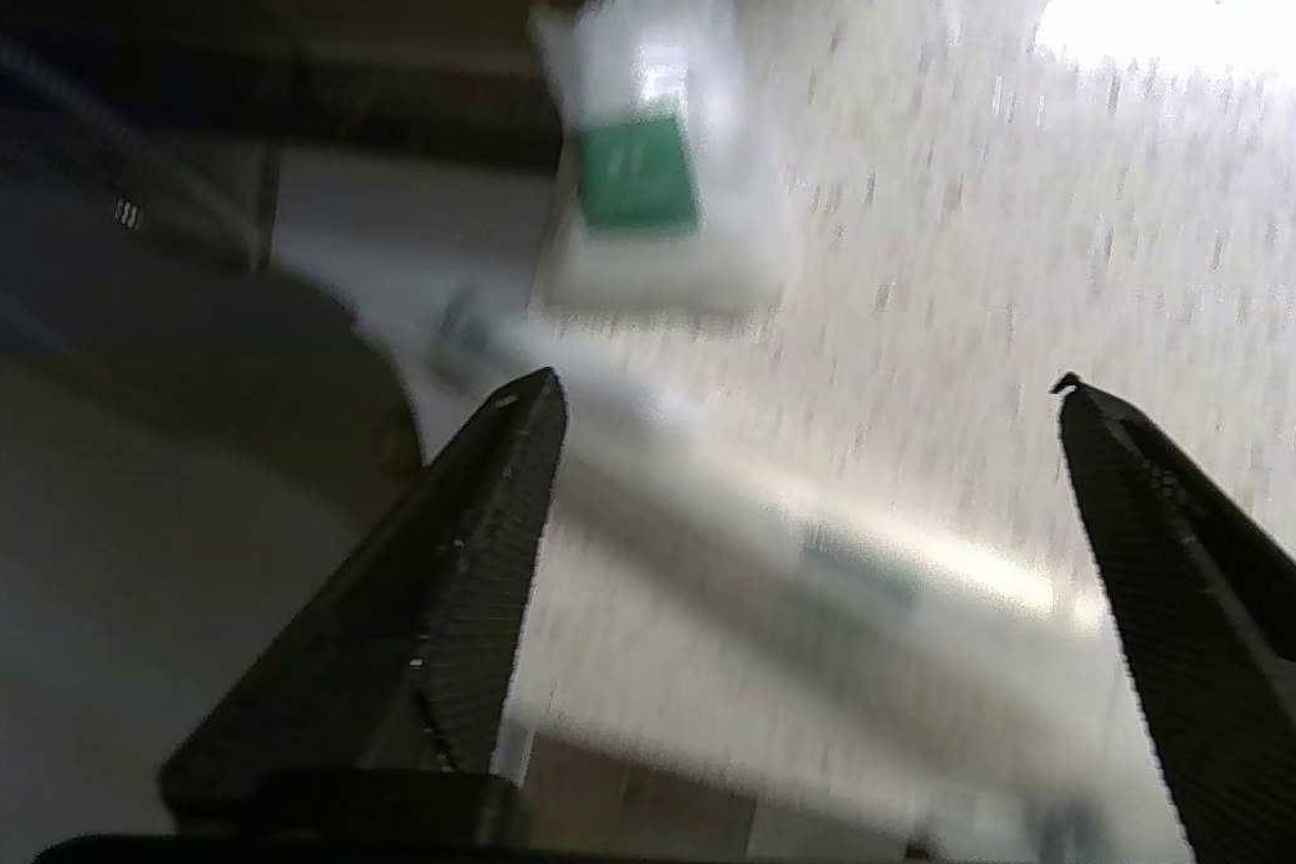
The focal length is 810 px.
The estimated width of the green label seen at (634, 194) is 0.026 metres.
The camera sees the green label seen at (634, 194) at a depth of 0.187 metres.
